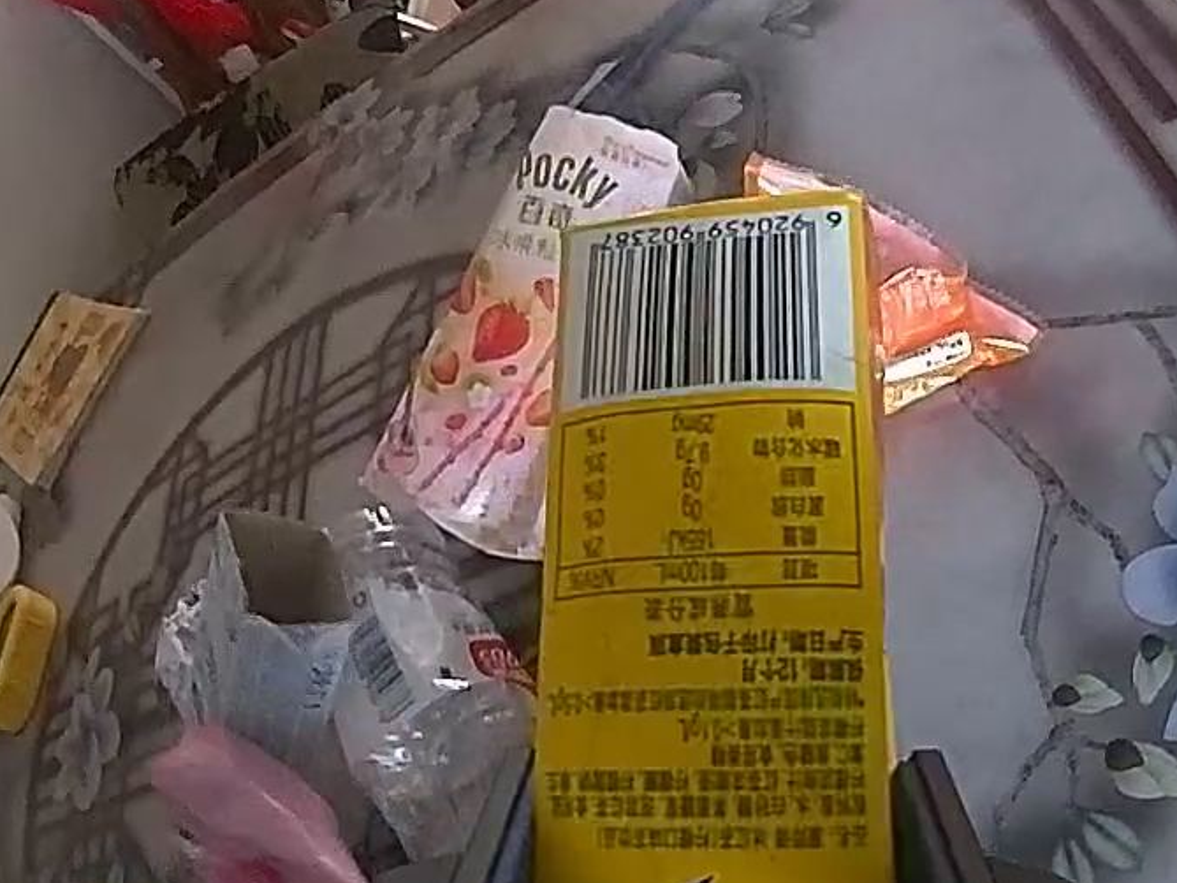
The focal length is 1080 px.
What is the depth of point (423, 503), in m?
0.374
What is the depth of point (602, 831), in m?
0.102
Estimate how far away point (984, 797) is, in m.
0.267
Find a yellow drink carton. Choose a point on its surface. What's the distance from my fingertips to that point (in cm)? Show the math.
Where the fingertips would meet: pixel (724, 816), depth ≈ 12.9 cm
Yellow drink carton: pixel (715, 739), depth ≈ 10.3 cm
Ahead = object depth − fingertip depth = 10.3 − 12.9 = -2.6 cm
Right of the fingertips ≈ -0.1 cm
Down from the fingertips ≈ -1.5 cm
Distance = √(ahead² + right² + down²) = √((-2.6)² + (-0.1)² + (-1.5)²) = 3.0 cm
